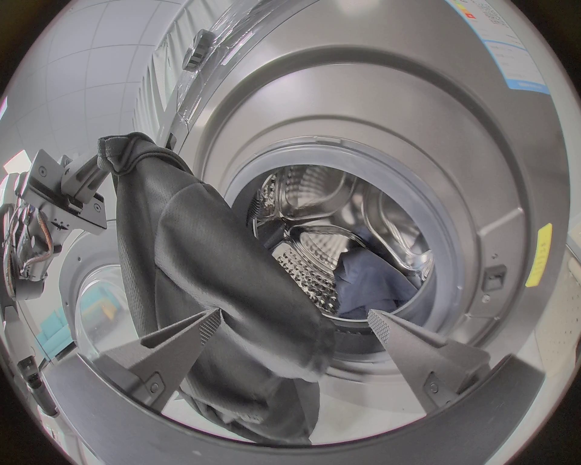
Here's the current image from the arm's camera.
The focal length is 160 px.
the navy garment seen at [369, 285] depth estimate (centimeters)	29.3
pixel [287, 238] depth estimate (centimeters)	56.1
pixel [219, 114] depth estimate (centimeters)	14.2
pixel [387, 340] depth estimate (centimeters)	6.9
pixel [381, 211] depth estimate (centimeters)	35.7
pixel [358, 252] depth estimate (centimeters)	38.8
